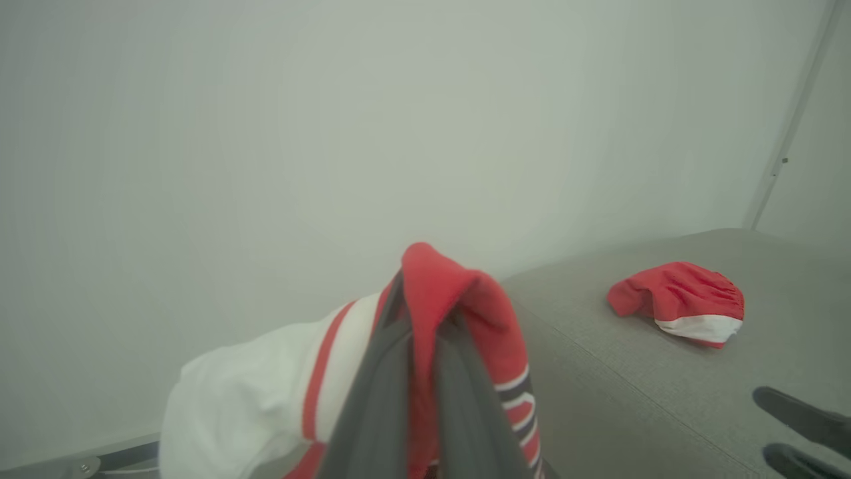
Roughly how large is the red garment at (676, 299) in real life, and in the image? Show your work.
Real size ≈ 11.7 cm
Endpoints: (666, 332), (689, 262)
Size in the image = sqrt((689 - 666)^2 + (332 - 262)^2) = 74 px
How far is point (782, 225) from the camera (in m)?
1.164
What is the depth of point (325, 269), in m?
0.652
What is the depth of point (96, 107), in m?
0.403
